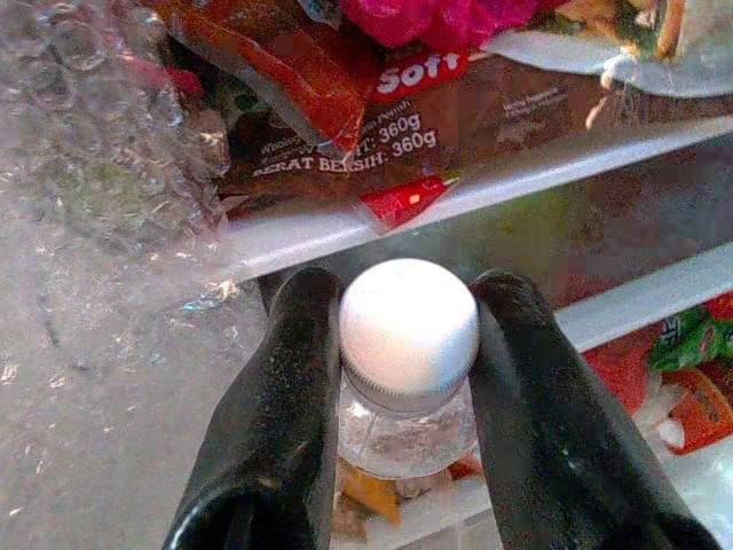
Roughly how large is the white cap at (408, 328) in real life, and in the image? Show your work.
Actual size: about 2.9 cm
Edge pixels: (408, 259), (408, 410)
Size in the image = 410 - 259 = 151 px
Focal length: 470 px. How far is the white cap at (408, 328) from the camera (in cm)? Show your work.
Depth = focal length * actual size / size in the image = 470 * 2.9 / 151 = 9.0 cm
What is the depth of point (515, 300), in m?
0.086
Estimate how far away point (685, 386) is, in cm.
47.2
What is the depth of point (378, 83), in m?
0.191
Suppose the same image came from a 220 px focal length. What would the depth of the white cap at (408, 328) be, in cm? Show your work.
Depth = focal length * actual size / size in the image = 220 * 2.9 / 151 = 4.2 cm
